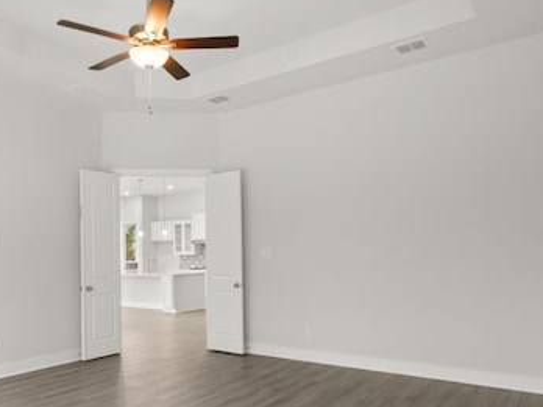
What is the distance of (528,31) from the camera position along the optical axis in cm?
493

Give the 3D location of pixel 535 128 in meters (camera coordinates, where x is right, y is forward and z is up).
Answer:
(2.40, 4.95, 0.67)

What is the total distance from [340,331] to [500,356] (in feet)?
5.35

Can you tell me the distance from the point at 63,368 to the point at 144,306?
6.24 m

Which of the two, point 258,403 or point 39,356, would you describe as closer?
point 258,403

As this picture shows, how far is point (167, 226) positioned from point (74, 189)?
8.38 metres

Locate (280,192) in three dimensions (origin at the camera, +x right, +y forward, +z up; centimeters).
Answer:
(8, 641, 13)

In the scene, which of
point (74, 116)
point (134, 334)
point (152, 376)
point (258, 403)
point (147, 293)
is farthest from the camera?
point (147, 293)

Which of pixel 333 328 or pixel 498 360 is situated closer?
pixel 498 360

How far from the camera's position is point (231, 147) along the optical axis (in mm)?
6827

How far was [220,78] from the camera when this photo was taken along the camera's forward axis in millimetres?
5984

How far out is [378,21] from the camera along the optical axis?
5.02 metres

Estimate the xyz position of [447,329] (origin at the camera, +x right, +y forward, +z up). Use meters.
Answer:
(1.77, 5.19, -1.32)

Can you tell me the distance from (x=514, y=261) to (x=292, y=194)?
254 cm

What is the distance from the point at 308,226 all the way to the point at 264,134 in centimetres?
140

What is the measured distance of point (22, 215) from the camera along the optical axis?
208 inches

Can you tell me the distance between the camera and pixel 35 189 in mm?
5482

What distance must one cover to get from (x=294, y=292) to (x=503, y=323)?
7.53ft

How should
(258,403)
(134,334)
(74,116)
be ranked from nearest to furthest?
1. (258,403)
2. (74,116)
3. (134,334)

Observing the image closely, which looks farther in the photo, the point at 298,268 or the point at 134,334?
the point at 134,334

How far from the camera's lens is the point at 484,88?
5.21 m

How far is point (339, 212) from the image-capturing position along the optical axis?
5947 millimetres

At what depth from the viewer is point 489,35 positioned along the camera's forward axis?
4.94 meters
